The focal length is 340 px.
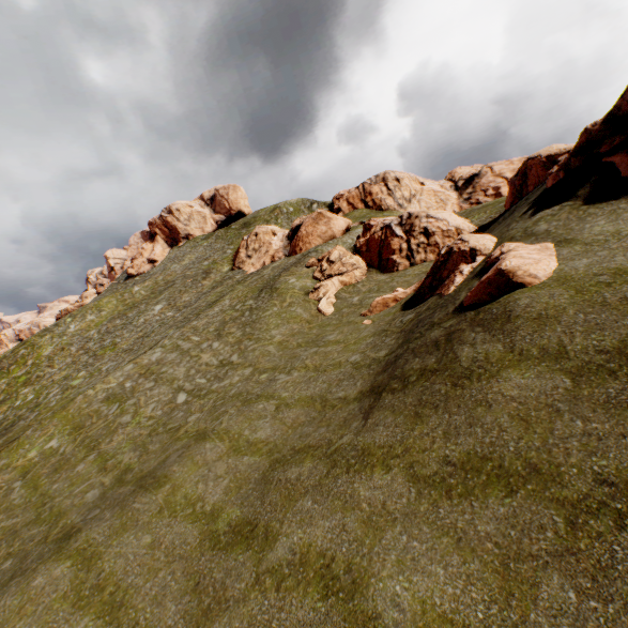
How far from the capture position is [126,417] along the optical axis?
23780 millimetres

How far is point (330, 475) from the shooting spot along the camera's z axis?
10198 millimetres

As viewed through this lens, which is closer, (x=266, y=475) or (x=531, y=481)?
(x=531, y=481)

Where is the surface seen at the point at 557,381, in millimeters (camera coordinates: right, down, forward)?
(6110, 1689, 8576)

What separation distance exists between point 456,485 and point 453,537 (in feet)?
3.93

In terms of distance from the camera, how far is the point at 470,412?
30.4 ft

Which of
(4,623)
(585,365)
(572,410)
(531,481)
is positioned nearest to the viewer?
(531,481)

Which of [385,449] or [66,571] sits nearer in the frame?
[385,449]

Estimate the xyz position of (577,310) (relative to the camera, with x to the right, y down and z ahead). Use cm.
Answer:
(755, -9, 984)

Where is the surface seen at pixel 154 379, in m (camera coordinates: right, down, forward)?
(-12.95, 5.30, 27.73)

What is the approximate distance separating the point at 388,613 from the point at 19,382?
5599cm

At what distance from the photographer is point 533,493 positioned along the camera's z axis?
692cm

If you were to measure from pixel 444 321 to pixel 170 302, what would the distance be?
4783cm

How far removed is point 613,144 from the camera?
16.2 metres

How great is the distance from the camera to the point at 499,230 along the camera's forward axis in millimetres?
20654

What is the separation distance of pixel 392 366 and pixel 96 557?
1229 centimetres

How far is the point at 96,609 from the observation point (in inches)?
372

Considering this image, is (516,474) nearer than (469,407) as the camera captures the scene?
Yes

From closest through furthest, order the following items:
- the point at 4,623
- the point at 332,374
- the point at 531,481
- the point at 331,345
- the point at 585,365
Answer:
the point at 531,481, the point at 585,365, the point at 4,623, the point at 332,374, the point at 331,345

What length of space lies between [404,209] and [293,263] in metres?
31.6

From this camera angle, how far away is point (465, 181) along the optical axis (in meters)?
63.4

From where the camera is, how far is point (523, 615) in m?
5.51

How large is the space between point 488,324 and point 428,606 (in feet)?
27.2
